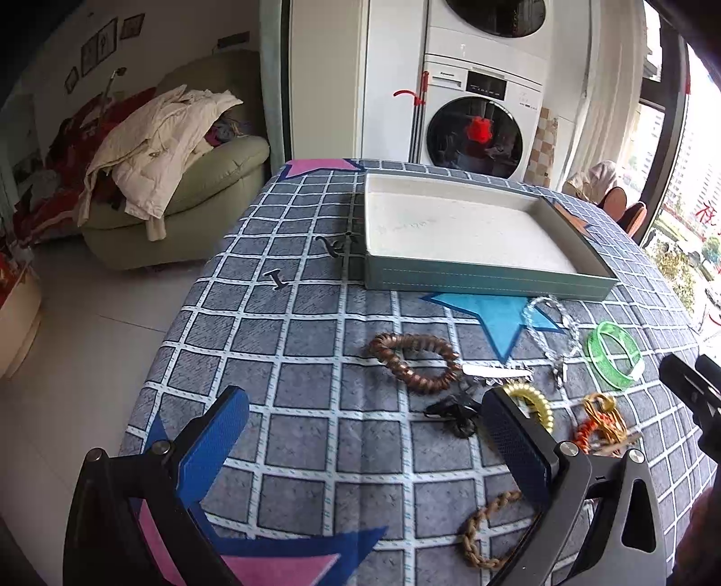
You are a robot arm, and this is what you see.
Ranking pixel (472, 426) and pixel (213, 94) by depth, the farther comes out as pixel (213, 94).
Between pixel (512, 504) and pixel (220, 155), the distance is 107.0 cm.
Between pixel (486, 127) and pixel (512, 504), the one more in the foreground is pixel (512, 504).
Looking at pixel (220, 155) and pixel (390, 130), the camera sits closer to pixel (220, 155).
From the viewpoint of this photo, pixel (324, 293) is 23.0 cm away.
